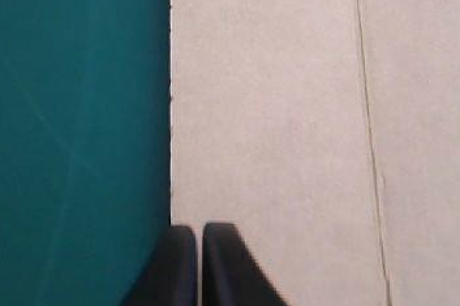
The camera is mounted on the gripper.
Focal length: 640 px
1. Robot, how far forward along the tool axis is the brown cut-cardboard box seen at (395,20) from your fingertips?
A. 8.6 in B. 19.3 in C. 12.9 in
A.
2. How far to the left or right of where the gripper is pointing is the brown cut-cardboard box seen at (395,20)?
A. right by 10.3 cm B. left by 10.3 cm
A.
